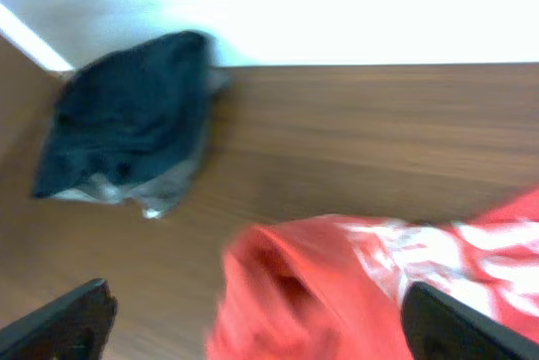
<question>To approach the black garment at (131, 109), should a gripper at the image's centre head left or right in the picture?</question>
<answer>left</answer>
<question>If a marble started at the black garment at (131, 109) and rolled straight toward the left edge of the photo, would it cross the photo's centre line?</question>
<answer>no</answer>
